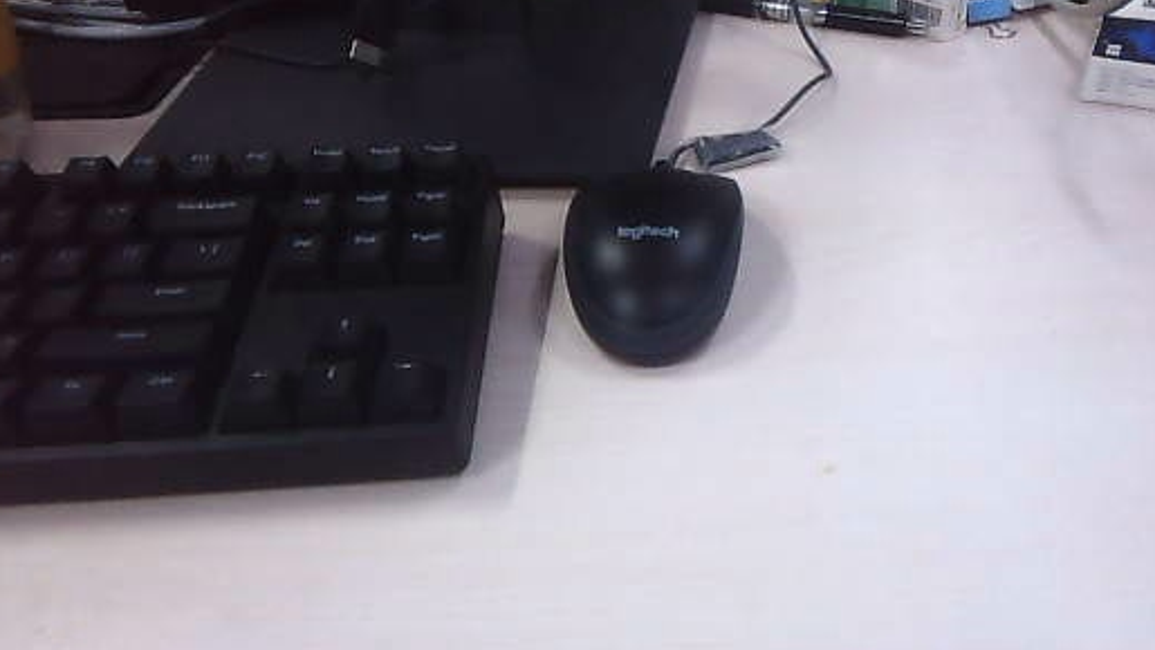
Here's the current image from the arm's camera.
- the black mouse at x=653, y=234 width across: 5.8cm.
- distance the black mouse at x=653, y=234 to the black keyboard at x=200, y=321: 13.8cm.
